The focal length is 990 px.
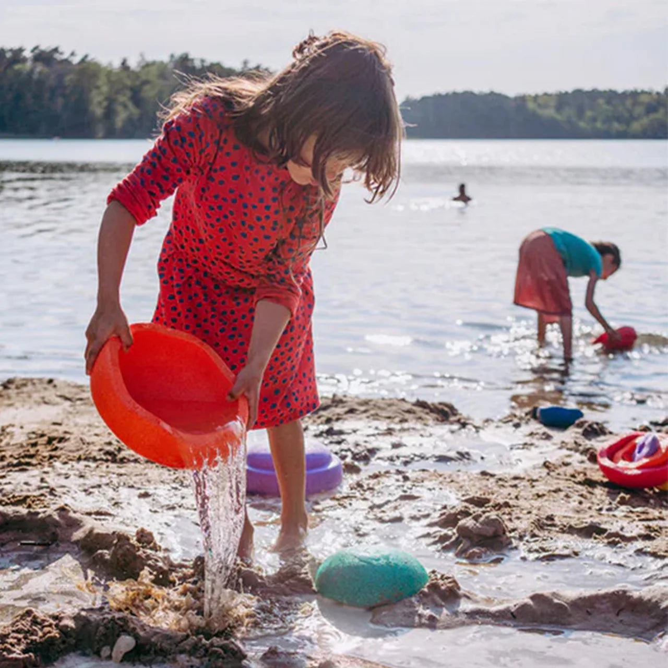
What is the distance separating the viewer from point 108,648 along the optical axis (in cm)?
256

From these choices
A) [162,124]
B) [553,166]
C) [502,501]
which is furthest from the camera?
[553,166]

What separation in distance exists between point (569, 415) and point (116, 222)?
134 inches

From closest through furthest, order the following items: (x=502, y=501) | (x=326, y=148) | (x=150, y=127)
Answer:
(x=326, y=148) → (x=502, y=501) → (x=150, y=127)

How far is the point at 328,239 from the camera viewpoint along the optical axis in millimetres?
15938

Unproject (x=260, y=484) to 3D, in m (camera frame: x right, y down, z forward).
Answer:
(-0.30, 0.62, 4.05)

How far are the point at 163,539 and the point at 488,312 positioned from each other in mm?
6478

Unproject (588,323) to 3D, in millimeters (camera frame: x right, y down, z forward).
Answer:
(2368, -95, 9188)

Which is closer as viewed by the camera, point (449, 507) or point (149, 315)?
point (449, 507)

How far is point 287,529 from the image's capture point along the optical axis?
11.5ft

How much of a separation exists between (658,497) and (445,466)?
971 millimetres

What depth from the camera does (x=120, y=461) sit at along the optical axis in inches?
172

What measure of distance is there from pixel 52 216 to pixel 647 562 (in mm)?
15658

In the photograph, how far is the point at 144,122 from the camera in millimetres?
74438

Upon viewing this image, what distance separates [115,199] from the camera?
2709 mm

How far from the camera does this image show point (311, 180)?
2754 millimetres

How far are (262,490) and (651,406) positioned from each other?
3165 mm

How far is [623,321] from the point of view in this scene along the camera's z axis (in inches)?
371

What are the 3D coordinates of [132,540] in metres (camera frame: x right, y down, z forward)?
(-0.64, 0.66, 3.15)

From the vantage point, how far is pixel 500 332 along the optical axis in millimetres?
8562

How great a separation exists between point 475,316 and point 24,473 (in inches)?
229

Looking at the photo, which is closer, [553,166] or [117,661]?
[117,661]

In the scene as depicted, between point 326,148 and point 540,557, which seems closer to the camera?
point 326,148
